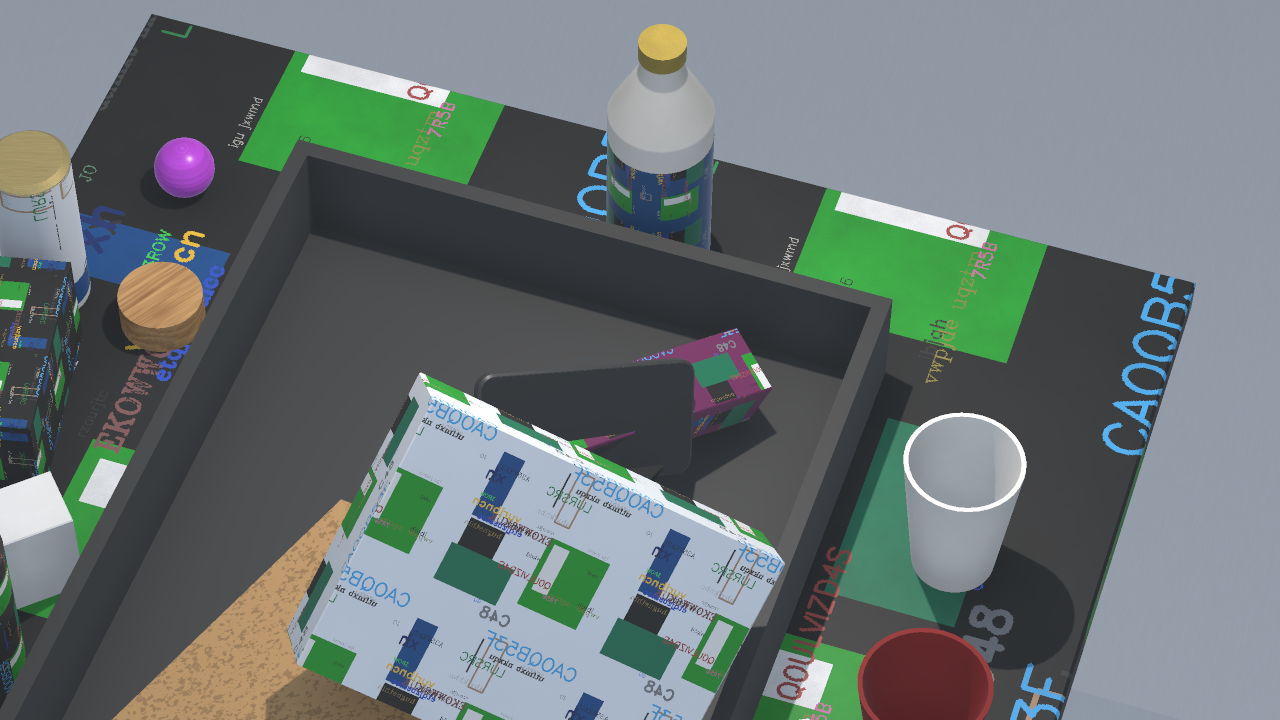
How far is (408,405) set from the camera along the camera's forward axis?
2.21 metres

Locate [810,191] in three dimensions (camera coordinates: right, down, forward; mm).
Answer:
(113, -112, 2608)

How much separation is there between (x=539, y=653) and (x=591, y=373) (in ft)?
0.76

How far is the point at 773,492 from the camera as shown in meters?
2.45

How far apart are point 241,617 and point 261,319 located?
0.894 ft

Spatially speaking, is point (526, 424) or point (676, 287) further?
point (676, 287)

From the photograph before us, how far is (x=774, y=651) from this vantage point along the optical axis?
2.37 m

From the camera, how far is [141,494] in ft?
7.80

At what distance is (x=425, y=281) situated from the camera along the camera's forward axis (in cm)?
255.4

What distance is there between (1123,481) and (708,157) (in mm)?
330

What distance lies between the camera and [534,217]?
2.50 m

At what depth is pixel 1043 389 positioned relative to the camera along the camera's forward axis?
2508 mm

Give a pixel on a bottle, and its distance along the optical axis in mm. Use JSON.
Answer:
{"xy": [661, 144], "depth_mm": 2431}

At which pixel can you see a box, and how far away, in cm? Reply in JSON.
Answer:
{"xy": [526, 578], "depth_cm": 219.6}

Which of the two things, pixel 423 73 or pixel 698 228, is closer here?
pixel 698 228

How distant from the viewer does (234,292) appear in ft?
8.05

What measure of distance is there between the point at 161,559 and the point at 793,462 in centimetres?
39.8

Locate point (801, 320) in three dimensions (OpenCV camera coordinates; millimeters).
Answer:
(102, -25, 2485)

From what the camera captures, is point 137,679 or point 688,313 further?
point 688,313
